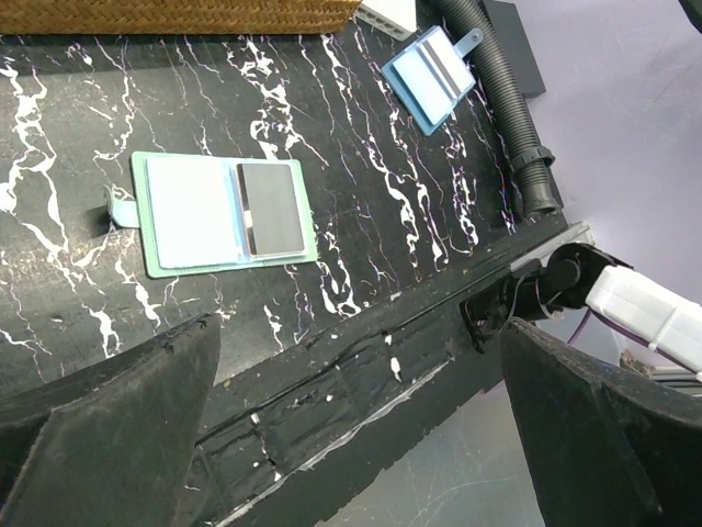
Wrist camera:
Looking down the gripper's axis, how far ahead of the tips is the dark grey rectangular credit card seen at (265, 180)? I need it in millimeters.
264 mm.
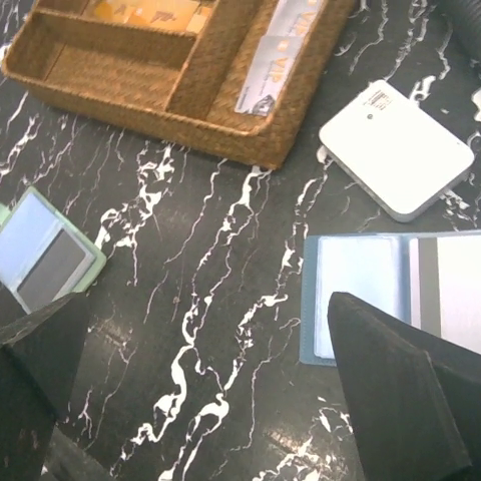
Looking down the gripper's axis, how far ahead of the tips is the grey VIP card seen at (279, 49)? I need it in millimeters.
335 mm.
